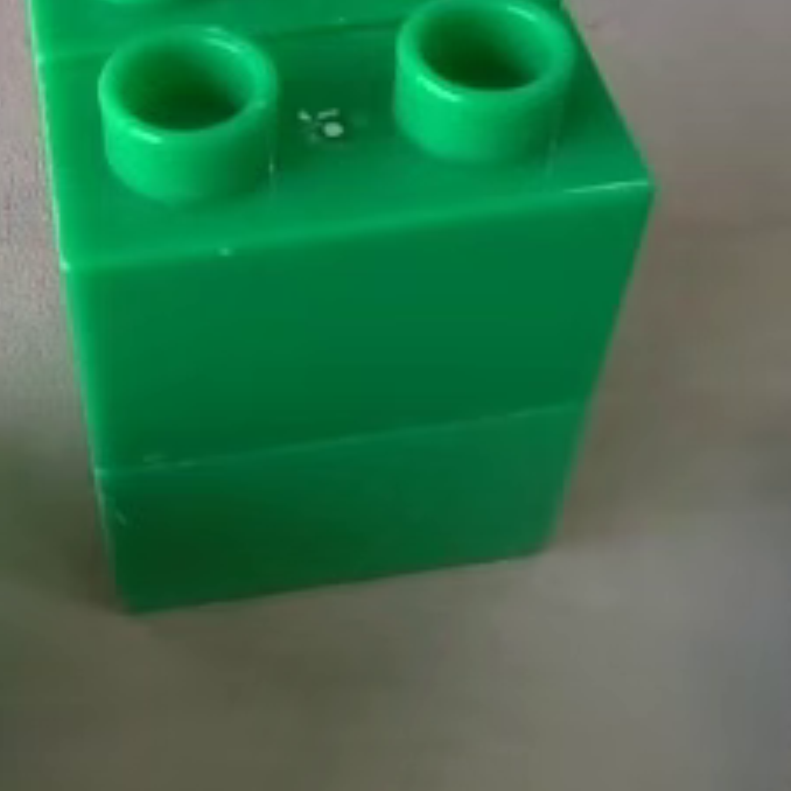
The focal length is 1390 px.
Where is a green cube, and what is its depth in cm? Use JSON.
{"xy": [348, 176], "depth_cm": 7.3}
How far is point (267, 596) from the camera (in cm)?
9.9
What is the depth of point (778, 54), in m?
0.127
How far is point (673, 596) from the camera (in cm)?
9.6
